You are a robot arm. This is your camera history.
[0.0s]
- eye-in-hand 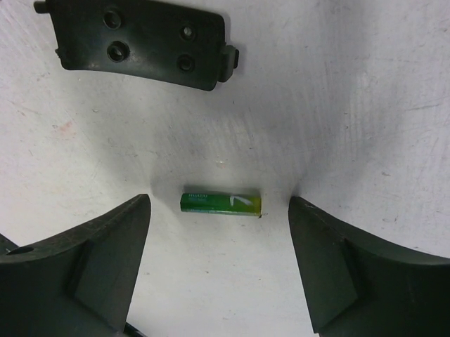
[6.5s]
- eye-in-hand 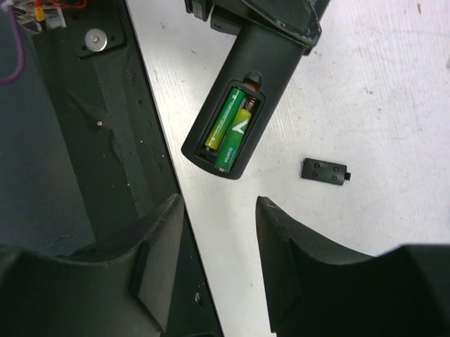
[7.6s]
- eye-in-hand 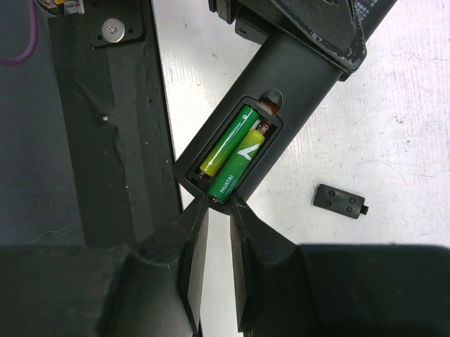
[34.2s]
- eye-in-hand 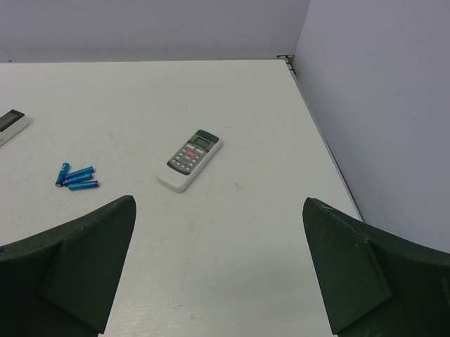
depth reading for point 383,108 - 0.417 m
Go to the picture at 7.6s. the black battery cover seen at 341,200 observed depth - 0.321 m
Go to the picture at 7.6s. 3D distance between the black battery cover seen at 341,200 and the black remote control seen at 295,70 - 0.217 m
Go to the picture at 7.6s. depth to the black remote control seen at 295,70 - 0.150 m
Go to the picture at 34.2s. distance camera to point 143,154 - 0.485 m
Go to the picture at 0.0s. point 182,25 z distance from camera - 0.091 m
